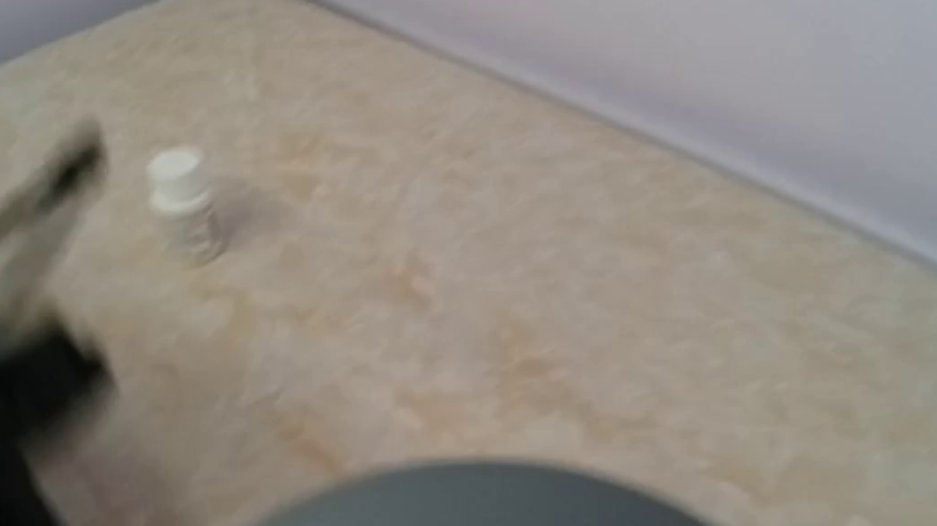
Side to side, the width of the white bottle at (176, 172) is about three centimetres.
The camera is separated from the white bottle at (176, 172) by forty-seven centimetres.
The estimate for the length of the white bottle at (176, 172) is six centimetres.
